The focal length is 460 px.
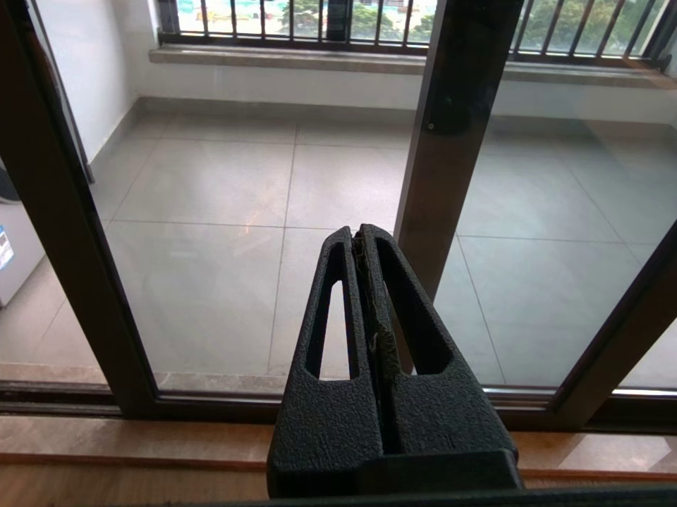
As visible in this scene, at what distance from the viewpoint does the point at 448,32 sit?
1.613ft

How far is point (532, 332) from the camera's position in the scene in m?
0.832

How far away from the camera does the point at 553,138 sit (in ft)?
1.814

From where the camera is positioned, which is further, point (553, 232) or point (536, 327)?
point (536, 327)

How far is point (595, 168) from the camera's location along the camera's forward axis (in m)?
0.577

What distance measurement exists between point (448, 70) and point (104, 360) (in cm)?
78.7

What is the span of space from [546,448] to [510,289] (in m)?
0.511

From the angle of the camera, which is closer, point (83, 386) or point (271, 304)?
point (271, 304)

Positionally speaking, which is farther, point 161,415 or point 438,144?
point 161,415

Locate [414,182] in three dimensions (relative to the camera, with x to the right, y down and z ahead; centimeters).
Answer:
(10.1, -9.7, 62.3)

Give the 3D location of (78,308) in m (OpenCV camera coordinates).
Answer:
(-0.444, 0.095, 0.748)

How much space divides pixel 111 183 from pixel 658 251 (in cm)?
82.2

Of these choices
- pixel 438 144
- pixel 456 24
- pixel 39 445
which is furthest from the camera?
pixel 39 445

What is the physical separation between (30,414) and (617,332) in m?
1.224

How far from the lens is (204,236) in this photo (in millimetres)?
673

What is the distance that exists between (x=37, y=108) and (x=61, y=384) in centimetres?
79.0

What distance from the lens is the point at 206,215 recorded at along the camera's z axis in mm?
653

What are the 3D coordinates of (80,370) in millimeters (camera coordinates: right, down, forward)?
(-650, 294, 1101)

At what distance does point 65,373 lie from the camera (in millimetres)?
1092

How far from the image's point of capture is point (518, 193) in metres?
0.610

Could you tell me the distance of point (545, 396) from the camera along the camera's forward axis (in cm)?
100.5

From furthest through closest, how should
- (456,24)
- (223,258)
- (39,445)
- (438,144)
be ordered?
1. (39,445)
2. (223,258)
3. (438,144)
4. (456,24)

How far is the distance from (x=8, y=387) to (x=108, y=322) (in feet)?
1.612
